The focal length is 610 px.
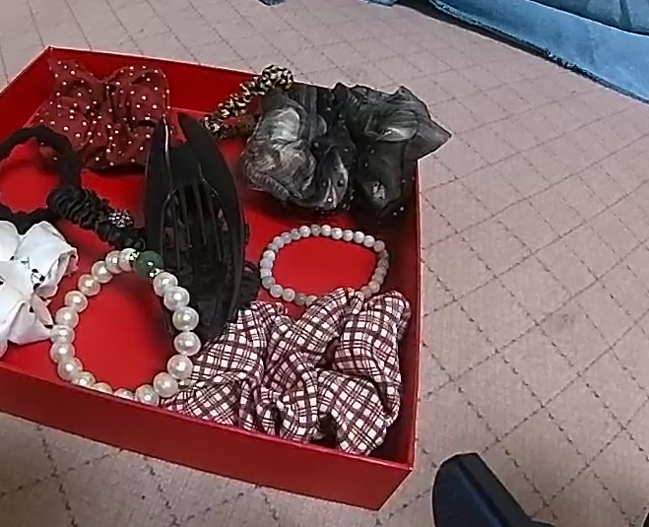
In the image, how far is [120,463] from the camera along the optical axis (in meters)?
0.202

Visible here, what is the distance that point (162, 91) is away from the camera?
34.3cm

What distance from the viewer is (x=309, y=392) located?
199mm

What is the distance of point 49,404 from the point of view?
19.3 centimetres

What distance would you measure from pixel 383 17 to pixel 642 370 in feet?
1.296

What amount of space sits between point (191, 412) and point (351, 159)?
0.148m

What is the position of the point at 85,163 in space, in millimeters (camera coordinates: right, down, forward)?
(-125, -54, 300)

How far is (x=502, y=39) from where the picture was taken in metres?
0.555

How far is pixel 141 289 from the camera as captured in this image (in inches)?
10.08

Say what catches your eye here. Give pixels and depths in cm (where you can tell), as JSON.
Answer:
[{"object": "large pearl bracelet", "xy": [123, 328]}, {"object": "pink quilted bed", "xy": [630, 313], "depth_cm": 31.8}, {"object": "red-and-white plaid scrunchie", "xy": [305, 367], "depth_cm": 20.6}, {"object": "black hair tie", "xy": [30, 170]}, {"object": "dark red dotted scrunchie", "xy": [108, 101], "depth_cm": 31.9}, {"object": "grey sheer scrunchie", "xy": [330, 151], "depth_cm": 29.2}]

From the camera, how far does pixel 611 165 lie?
0.422 meters

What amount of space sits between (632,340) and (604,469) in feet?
0.295

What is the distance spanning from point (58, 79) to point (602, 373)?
333 millimetres

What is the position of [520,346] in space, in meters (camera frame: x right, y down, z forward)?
(0.098, 0.039, 0.286)

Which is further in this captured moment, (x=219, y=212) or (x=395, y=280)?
(x=395, y=280)

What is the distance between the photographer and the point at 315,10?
1.725 feet

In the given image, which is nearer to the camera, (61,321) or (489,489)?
(489,489)
